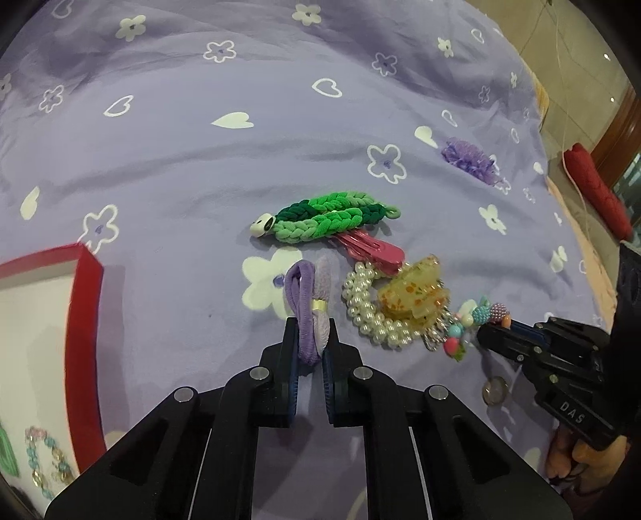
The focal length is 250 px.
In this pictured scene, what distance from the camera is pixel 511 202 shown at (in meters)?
0.242

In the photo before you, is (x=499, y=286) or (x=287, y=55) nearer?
(x=499, y=286)

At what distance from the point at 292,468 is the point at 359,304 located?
0.095m

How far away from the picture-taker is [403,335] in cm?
13.0

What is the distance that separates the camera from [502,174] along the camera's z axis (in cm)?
37.7

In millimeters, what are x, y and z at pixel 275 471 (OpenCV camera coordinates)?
(-16, 102, 89)

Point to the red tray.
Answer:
[86,303]

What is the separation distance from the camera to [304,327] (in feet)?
0.345

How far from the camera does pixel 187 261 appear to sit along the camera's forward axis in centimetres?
13.5

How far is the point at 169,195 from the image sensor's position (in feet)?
0.494

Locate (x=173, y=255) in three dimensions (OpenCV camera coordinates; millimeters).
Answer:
(-82, -5, 135)

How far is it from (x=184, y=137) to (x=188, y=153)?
0.89 inches

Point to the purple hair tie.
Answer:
[308, 307]

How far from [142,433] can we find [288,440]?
0.253 ft

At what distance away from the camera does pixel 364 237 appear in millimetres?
149

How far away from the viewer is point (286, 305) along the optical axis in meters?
0.134

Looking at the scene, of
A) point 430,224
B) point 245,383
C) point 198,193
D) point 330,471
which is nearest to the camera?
point 245,383

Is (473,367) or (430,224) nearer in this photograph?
(473,367)

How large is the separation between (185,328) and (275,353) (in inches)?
2.29
